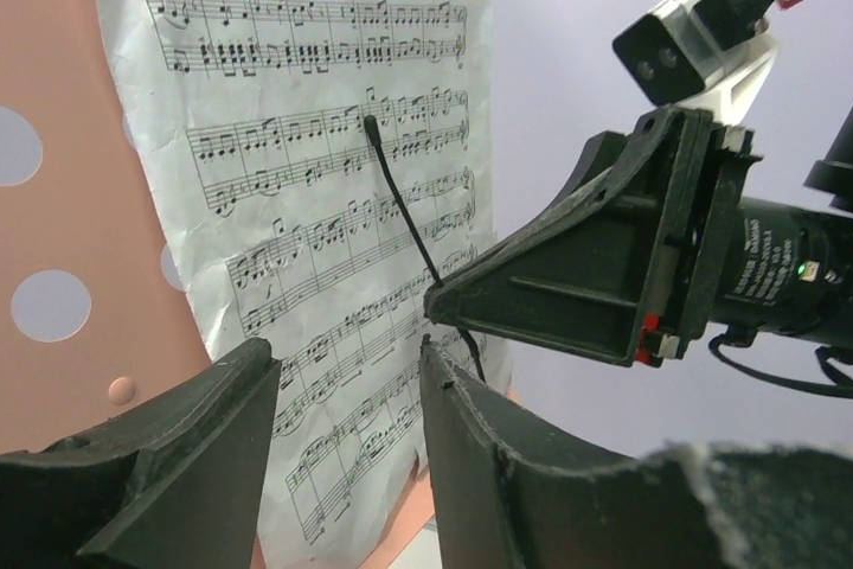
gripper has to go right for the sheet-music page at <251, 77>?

Nope.

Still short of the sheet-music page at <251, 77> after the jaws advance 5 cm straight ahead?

Yep.

